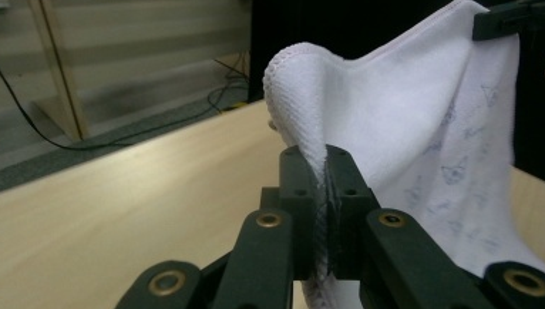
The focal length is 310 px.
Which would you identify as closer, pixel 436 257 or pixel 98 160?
pixel 436 257

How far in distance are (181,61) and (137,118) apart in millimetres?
380

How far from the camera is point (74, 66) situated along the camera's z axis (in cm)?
126.6

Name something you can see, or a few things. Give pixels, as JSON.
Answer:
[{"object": "cloth", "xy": [424, 130]}]

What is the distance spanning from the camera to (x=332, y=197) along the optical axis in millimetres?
84

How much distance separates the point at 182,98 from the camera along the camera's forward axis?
188.8cm

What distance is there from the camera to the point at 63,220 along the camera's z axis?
0.338 meters

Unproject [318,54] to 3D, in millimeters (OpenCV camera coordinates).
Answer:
(20, -45, 137)

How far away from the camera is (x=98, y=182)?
15.20 inches

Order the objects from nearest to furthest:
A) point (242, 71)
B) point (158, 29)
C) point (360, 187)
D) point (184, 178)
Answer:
point (360, 187)
point (184, 178)
point (158, 29)
point (242, 71)

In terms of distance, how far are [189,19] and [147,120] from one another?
566 mm

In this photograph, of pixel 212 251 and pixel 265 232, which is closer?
pixel 265 232

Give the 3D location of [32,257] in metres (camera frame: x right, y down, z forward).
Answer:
(-0.229, 0.098, 0.302)

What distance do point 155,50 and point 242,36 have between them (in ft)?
1.934

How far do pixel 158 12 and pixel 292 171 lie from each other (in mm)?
1574

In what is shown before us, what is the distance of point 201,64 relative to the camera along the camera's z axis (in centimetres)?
226.2

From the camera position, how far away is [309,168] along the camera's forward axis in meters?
0.097

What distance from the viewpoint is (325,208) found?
9.1cm
